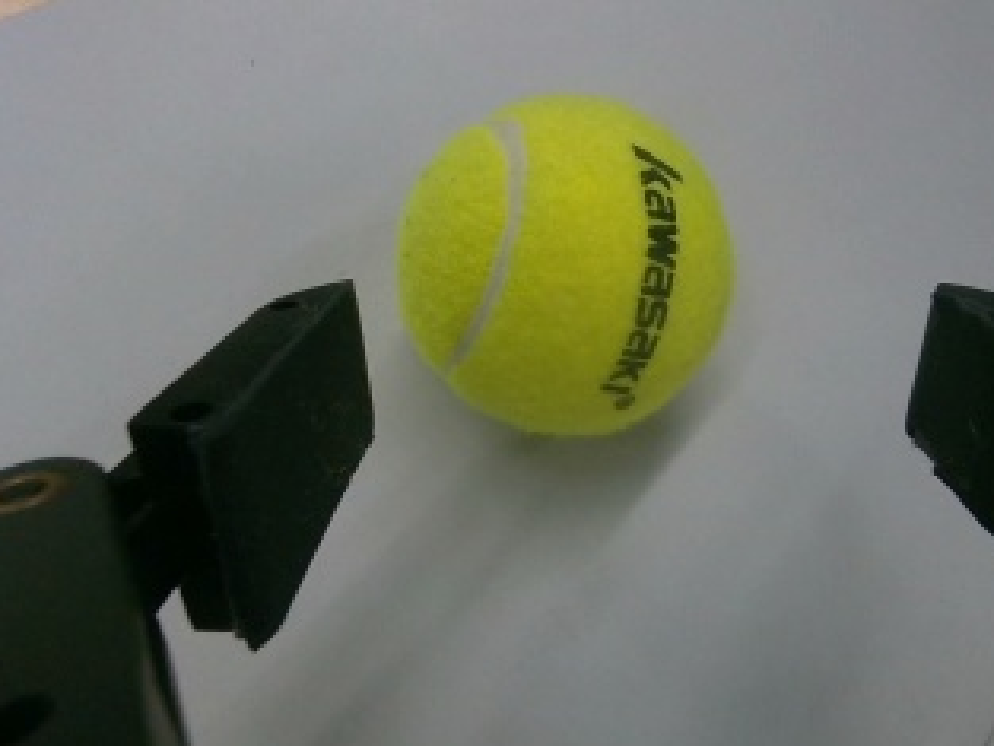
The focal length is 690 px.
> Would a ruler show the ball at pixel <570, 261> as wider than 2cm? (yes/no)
yes
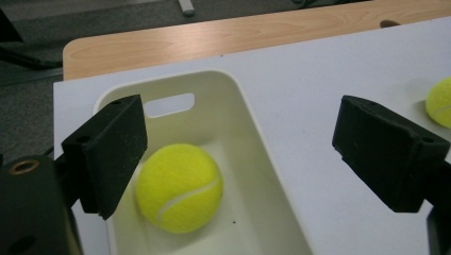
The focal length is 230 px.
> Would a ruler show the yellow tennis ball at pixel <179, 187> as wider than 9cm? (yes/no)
no
